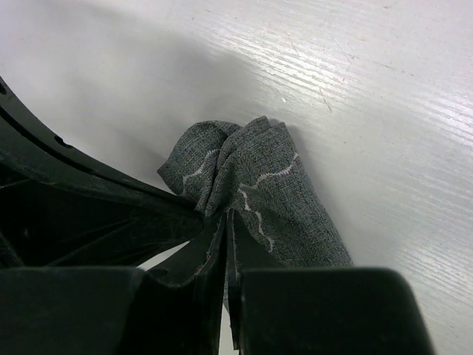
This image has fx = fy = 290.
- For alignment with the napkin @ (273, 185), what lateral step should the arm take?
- right by 0.9 inches
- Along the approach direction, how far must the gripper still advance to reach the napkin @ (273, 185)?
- 0.5 inches
